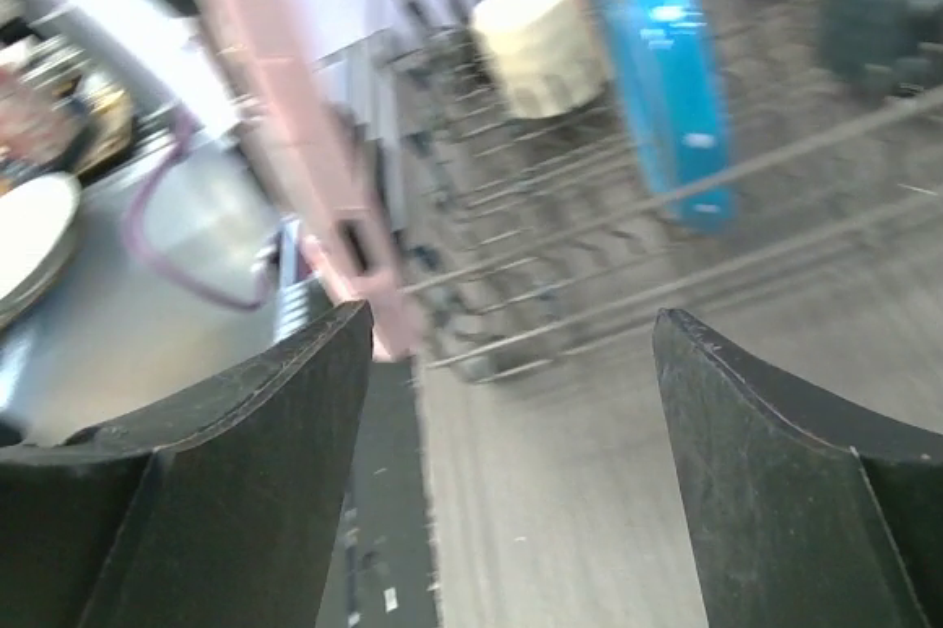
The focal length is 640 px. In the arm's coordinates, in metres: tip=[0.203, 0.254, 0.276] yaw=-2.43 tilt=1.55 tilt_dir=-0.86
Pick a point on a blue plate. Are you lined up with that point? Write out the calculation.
Blue plate: at (659, 39)
Spot straight below the gripper: (681, 563)
Error right in the picture ~ 0.047 m (as if seen from straight overhead; perspective puts the point's pixel left of the landing spot)
Error up in the picture ~ 0.165 m
Picture right, in the arm's axes = (cos(yaw), sin(yaw)) = (cos(-2.43), sin(-2.43)) = (-0.757, -0.653)
Picture up, in the arm's axes = (-sin(yaw), cos(yaw)) = (0.653, -0.757)
Move = error right * picture right + error up * picture up = 0.047 * (-0.757, -0.653) + 0.165 * (0.653, -0.757) = (0.072, -0.156) m
New position = tip + move = (0.203, 0.254) + (0.072, -0.156) = (0.275, 0.098) m
Distance to move = sqrt(0.072**2 + (-0.156)**2) = 0.172 m
Lined up (within 0.02 m)? 0.172 >= 0.02, so no
